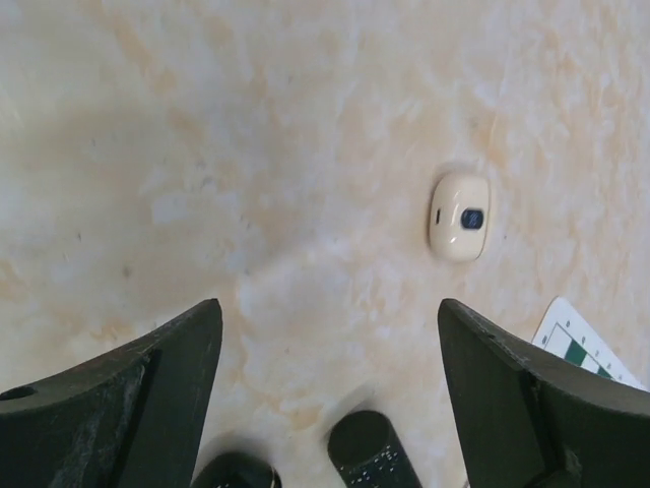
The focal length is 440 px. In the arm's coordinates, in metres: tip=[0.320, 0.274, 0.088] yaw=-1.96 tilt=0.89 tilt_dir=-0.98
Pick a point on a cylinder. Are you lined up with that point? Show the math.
Cylinder: at (367, 451)
Spot straight below the gripper: (244, 269)
Offset right in the image ≈ 0.053 m
Offset up in the image ≈ -0.098 m
Image right, in the arm's axes = (cos(yaw), sin(yaw)) = (cos(-1.96), sin(-1.96)) = (-0.379, -0.925)
Image up, in the arm's axes = (-sin(yaw), cos(yaw)) = (0.925, -0.379)
Move = offset right * image right + offset up * image up = 0.053 * (-0.379, -0.925) + (-0.098) * (0.925, -0.379) = (-0.111, -0.012) m
New position = tip + move = (0.320, 0.274) + (-0.111, -0.012) = (0.209, 0.262) m
Distance to move = sqrt((-0.111)^2 + (-0.012)^2) = 0.112 m
Lined up (within 0.02 m)? 0.112 >= 0.02, so no
